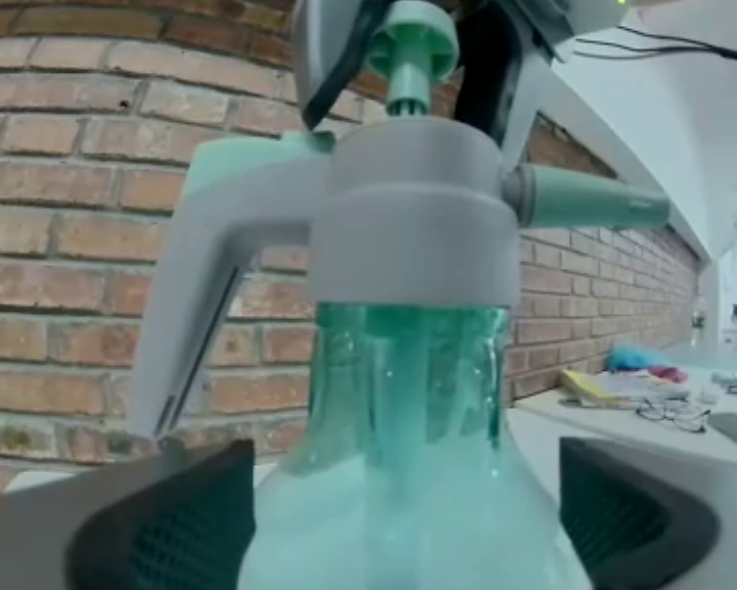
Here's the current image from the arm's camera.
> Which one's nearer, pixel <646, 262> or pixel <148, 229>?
Pixel <148, 229>
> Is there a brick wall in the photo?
Yes, there is a brick wall behind the bottle.
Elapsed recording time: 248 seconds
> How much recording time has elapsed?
248 seconds
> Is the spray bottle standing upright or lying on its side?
Standing upright
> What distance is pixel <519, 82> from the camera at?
0.110 m
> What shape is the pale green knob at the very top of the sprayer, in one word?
Round
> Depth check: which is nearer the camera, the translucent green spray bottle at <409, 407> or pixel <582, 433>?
The translucent green spray bottle at <409, 407>
